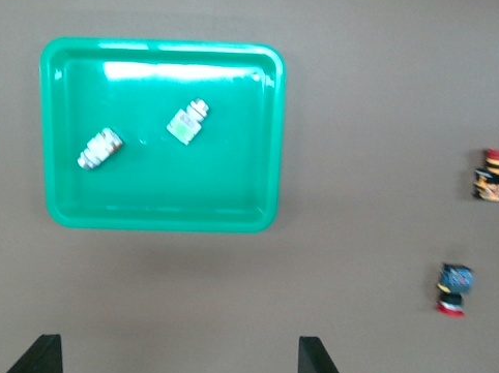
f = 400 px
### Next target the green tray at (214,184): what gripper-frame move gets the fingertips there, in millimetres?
For the jaws to reach the green tray, they need to travel 21 millimetres right, 37 millimetres up and 441 millimetres forward.

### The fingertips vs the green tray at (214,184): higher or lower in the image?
The fingertips are lower in the image.

